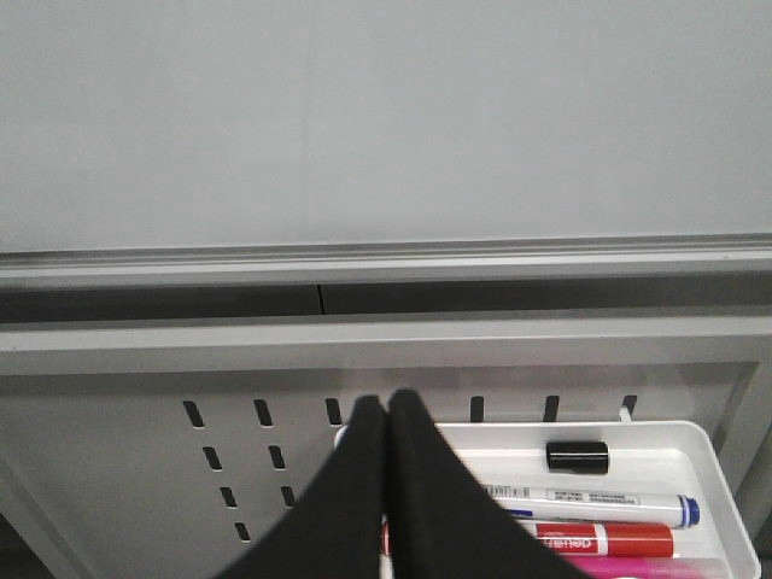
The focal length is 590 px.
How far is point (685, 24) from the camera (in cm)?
20.4
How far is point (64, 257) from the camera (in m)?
0.263
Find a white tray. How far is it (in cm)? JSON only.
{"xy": [711, 484], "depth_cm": 30.9}
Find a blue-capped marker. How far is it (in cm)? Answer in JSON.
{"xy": [602, 506], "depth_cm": 30.1}
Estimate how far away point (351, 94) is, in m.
0.219
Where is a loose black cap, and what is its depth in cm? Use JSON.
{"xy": [577, 456], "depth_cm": 32.7}
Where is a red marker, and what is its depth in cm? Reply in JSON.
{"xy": [602, 538], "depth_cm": 28.7}
